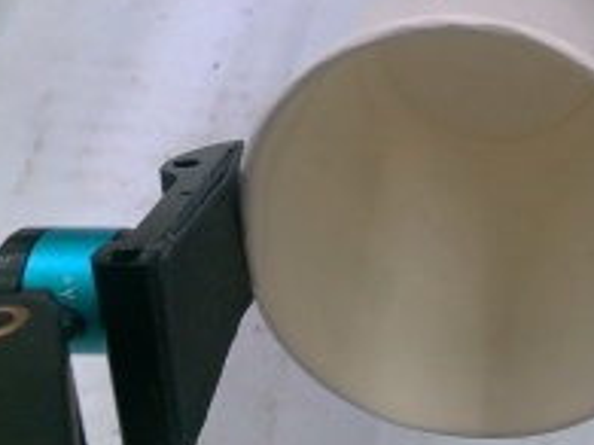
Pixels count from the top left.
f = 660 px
**Question:** How far back from the lens is the cup located at [467, 242]? I need it in centimetres.
**Answer:** 13.1 cm

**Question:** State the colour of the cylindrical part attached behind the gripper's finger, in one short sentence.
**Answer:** The cylindrical part is teal blue with a black section.

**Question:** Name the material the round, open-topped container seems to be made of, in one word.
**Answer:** Paper

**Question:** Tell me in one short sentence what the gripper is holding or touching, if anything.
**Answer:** The black gripper finger appears to be touching the side of a pale cup.

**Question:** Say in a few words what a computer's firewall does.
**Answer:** Filters network traffic

